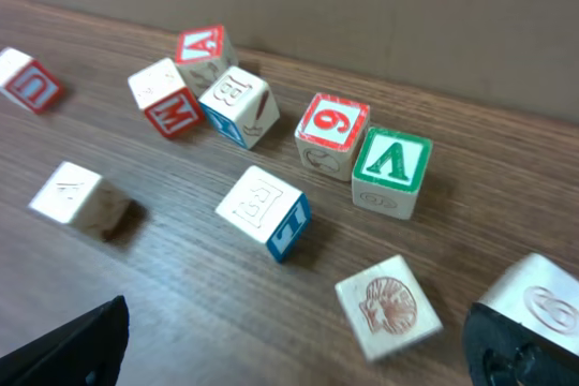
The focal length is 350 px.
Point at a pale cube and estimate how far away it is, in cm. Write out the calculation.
Pixel: (78, 198)
Endpoints: (67, 224), (96, 172)
Apparent size = sqrt((96 - 67)**2 + (224 - 172)**2) = 60 px
Actual size ~ 3.0 cm
Distance from the camera = focal length * actual size / apparent size = 350 * 3.0 / 60 = 17.5 cm
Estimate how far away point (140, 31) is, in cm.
28.8
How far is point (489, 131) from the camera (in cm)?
19.3
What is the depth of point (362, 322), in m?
0.13
